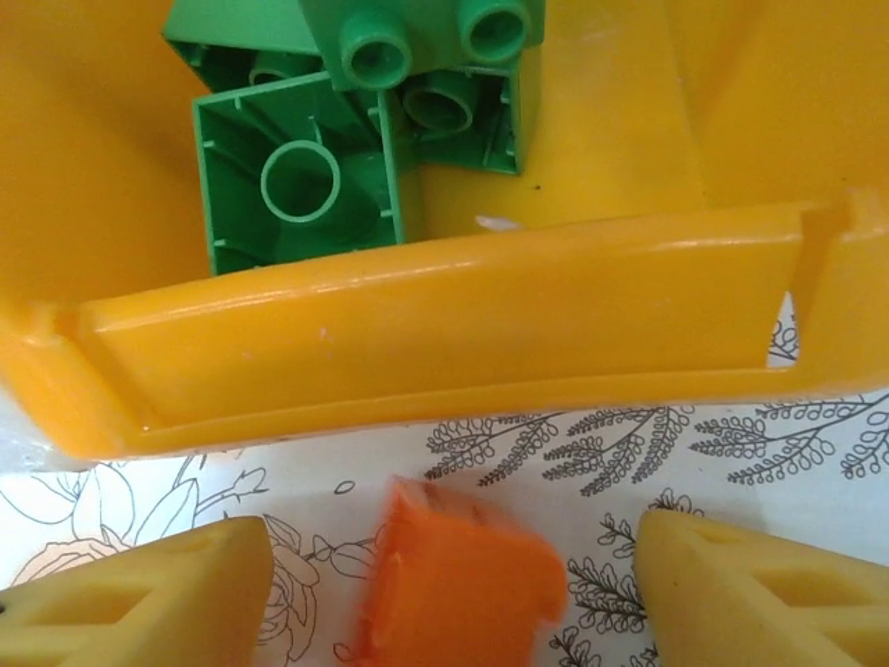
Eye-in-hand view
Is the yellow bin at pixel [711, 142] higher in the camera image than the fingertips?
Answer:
Yes.
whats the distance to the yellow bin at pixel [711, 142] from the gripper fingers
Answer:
8.6 centimeters.
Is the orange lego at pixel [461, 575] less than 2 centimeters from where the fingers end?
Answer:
Yes.
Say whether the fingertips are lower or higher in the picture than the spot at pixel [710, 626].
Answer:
Higher.
